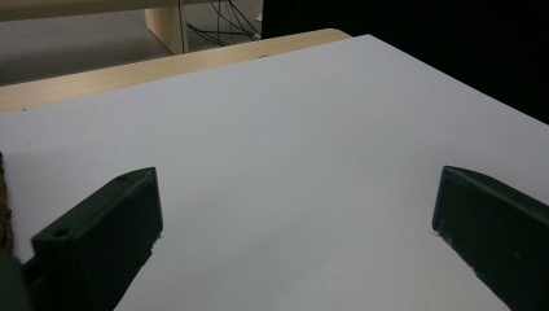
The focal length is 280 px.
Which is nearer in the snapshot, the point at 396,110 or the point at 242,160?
the point at 242,160

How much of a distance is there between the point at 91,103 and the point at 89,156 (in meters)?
0.095

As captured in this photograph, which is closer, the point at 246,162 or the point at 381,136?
the point at 246,162

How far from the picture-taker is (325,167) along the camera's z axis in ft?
1.006

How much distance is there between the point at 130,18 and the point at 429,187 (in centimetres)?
256.0

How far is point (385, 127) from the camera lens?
0.374 meters

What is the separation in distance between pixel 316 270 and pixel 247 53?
0.417m

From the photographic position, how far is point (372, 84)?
45.3 cm

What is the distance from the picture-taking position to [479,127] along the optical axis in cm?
39.5

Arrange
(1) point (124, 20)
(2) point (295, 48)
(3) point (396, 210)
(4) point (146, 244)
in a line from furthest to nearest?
1. (1) point (124, 20)
2. (2) point (295, 48)
3. (3) point (396, 210)
4. (4) point (146, 244)

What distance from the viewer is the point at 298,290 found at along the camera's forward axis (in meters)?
0.211

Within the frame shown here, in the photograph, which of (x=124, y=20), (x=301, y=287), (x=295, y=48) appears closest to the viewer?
(x=301, y=287)

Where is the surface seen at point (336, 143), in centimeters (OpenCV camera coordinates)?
(7.4, -1.5, 33.8)

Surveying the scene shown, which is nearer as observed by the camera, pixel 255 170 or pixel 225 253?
pixel 225 253

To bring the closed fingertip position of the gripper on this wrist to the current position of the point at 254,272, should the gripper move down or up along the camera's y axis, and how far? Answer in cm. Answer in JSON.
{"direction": "down", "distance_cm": 8.3}

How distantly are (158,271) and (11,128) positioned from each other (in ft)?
0.776

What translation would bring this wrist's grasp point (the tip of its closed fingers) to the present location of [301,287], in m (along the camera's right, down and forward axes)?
(0.011, 0.092, 0.099)

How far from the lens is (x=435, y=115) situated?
0.406 metres

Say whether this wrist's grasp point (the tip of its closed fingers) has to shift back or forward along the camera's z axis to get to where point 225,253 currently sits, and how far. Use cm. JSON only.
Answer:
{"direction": "forward", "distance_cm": 11.0}

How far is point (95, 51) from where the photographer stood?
178.6 centimetres

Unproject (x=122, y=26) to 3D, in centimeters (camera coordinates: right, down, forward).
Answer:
(-114.0, -96.7, 208.8)

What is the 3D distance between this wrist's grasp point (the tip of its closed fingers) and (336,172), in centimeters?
19.8

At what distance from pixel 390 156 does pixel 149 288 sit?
28.0 cm

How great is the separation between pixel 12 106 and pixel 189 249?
319 millimetres

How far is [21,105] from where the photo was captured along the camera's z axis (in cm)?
35.3

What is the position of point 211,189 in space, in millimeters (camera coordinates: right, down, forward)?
(-60, 32, 267)

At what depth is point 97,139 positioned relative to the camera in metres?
0.294
